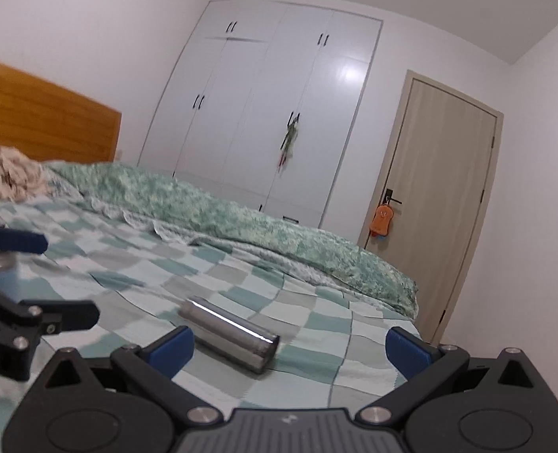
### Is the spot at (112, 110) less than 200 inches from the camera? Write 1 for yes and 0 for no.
1

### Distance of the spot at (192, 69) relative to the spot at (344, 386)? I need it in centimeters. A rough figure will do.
roughly 282 centimeters

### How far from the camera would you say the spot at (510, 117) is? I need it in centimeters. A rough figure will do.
That's 182 centimeters.

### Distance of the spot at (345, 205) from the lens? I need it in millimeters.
Looks like 2159 millimeters.

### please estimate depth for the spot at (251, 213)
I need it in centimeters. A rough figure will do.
The depth is 114 centimeters.

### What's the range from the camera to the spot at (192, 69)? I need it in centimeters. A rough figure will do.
It's roughly 241 centimeters from the lens.

